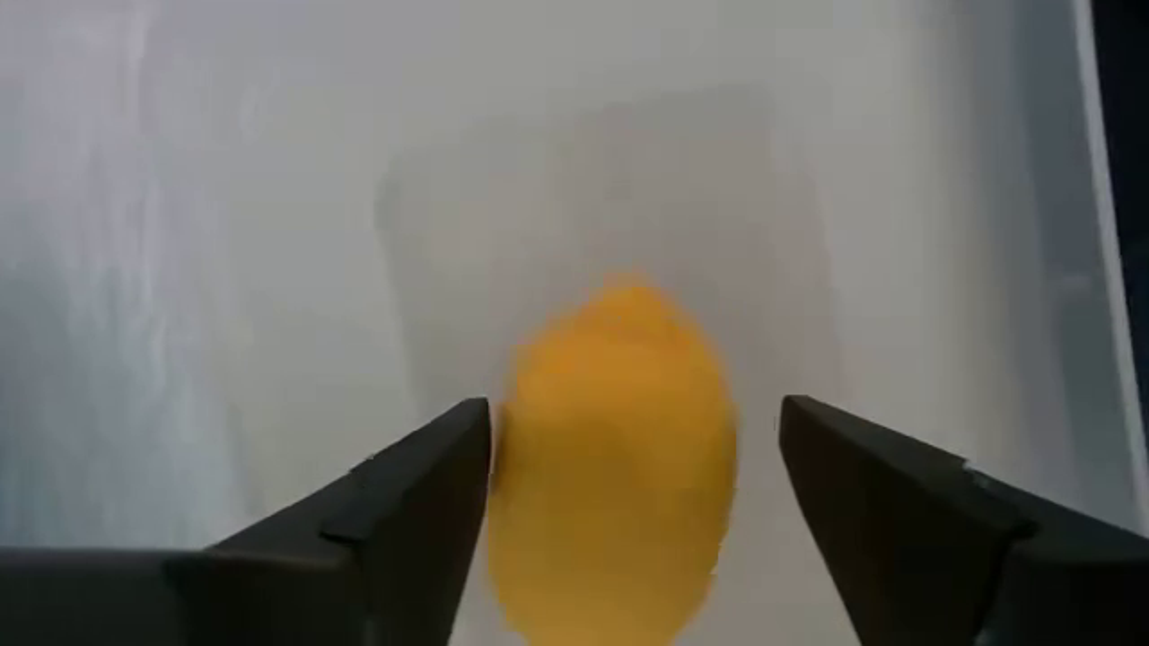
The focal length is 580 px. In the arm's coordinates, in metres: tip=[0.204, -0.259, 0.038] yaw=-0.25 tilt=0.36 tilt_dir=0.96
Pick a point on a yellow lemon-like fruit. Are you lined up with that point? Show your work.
Yellow lemon-like fruit: at (613, 485)
Going straight down, the gripper lands at: (633, 430)
Gap right in the image ~ -0.005 m
Gap up in the image ~ -0.009 m
Image right, in the arm's axes = (cos(yaw), sin(yaw)) = (cos(-0.25), sin(-0.25)) = (0.969, -0.247)
Image up, in the arm's axes = (-sin(yaw), cos(yaw)) = (0.247, 0.969)
Move = gap right * image right + gap up * image up = -0.005 * (0.969, -0.247) + (-0.009) * (0.247, 0.969) = (-0.007, -0.007) m
Goal = tip + move = (0.204, -0.259) + (-0.007, -0.007) = (0.197, -0.266) m
Distance to move = sqrt((-0.007)**2 + (-0.007)**2) = 0.010 m
Lined up (within 0.02 m)? 0.010 < 0.02, so yes
